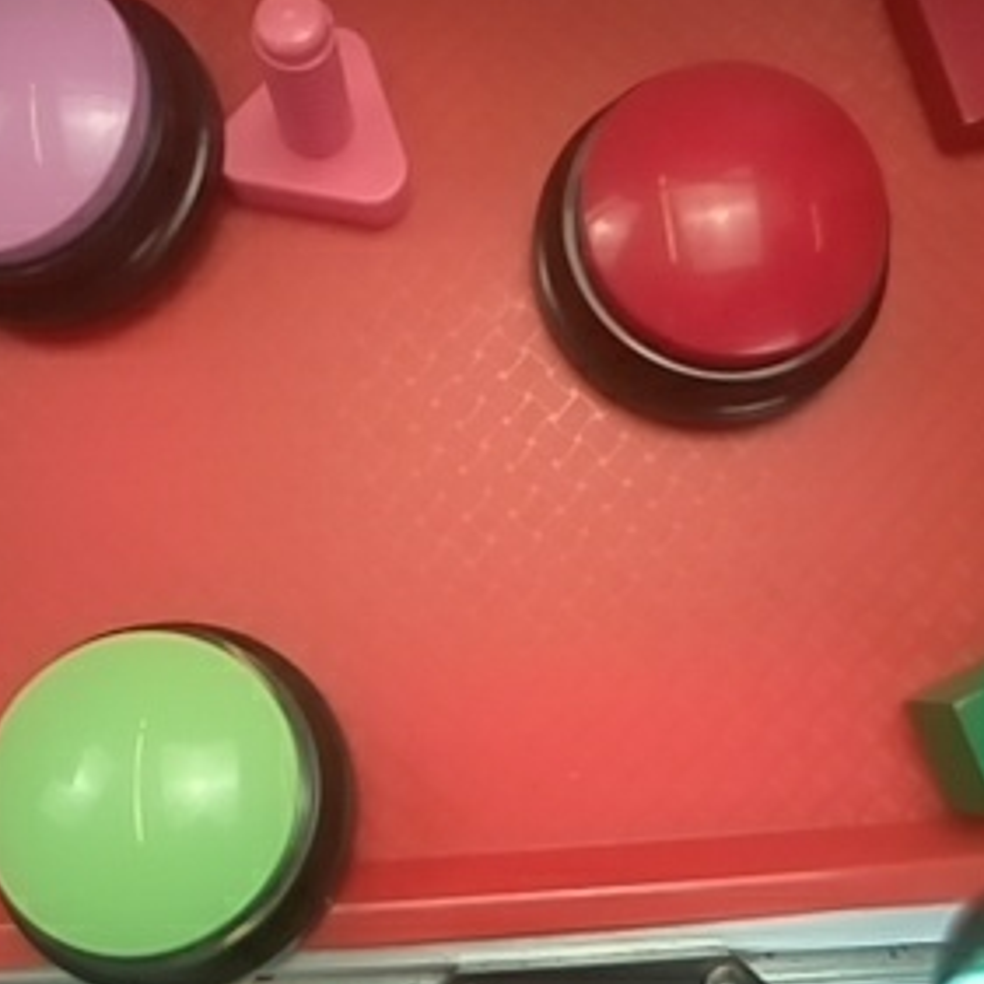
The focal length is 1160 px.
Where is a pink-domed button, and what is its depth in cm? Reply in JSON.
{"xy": [26, 127], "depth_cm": 25.5}
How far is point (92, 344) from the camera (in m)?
0.296
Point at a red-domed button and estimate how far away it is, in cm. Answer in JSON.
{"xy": [719, 232], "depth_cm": 25.5}
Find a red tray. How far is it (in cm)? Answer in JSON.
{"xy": [495, 541], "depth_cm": 29.3}
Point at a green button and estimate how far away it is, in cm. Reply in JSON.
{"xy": [148, 803], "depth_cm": 22.8}
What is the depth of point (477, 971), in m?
0.278
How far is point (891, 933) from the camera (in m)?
0.278
